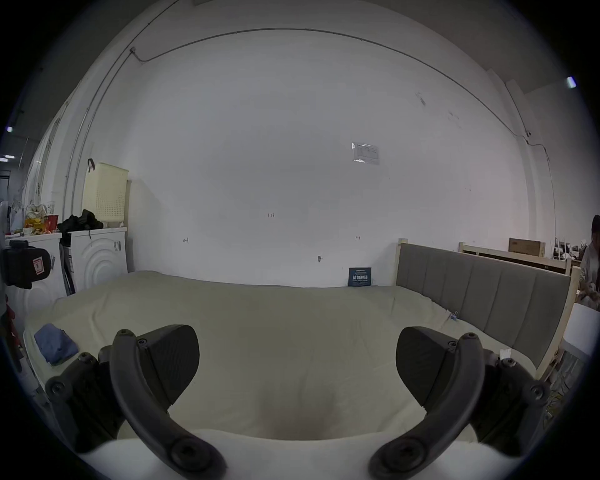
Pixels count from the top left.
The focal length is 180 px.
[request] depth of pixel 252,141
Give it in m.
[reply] 1.114 metres
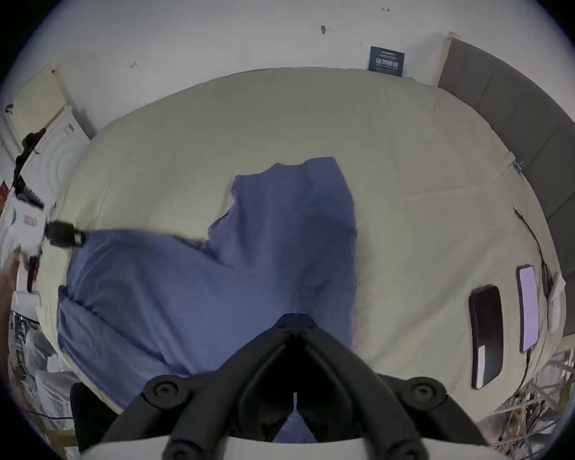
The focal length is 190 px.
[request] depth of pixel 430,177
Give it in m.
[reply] 0.247 metres
